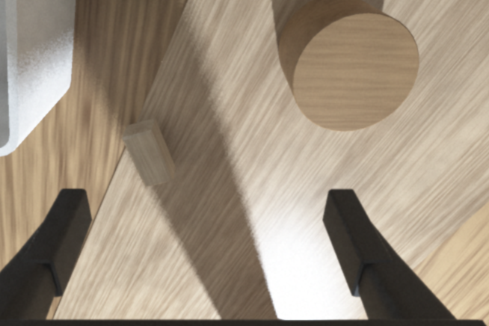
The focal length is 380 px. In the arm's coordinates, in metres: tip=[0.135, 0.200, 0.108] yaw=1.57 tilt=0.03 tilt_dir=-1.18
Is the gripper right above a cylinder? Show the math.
Cylinder: pixel (347, 62)
Where the gripper would land: (213, 57)
Gap right in the picture ≈ 0.059 m
Gap up in the picture ≈ 0.013 m
Picture right, in the arm's axes = (cos(yaw), sin(yaw)) = (cos(1.57), sin(1.57)) = (0.001, 1.000)
Picture up, in the arm's axes = (-sin(yaw), cos(yaw)) = (-1.000, 0.001)
Move = gap right × picture right + gap up × picture up = 0.059 × (0.001, 1.000) + 0.013 × (-1.000, 0.001) = (-0.013, 0.059) m
Target = tip + move = (0.135, 0.200) + (-0.013, 0.059) = (0.122, 0.259) m
Distance to move = √((-0.013)² + 0.059²) = 0.060 m
Lined up (within 0.02 m)? 0.060 ≥ 0.02, so no
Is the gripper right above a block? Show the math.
Block: pixel (149, 152)
Where the gripper would land: (213, 57)
Gap right in the picture ≈ -0.038 m
Gap up in the picture ≈ -0.052 m
Picture right, in the arm's axes = (cos(yaw), sin(yaw)) = (cos(1.57), sin(1.57)) = (0.001, 1.000)
Picture up, in the arm's axes = (-sin(yaw), cos(yaw)) = (-1.000, 0.001)
Move = gap right × picture right + gap up × picture up = -0.038 × (0.001, 1.000) + (-0.052) × (-1.000, 0.001) = (0.052, -0.038) m
Target = tip + move = (0.135, 0.200) + (0.052, -0.038) = (0.187, 0.162) m
Distance to move = √(0.052² + (-0.038)²) = 0.064 m
Lined up (within 0.02 m)? 0.064 ≥ 0.02, so no
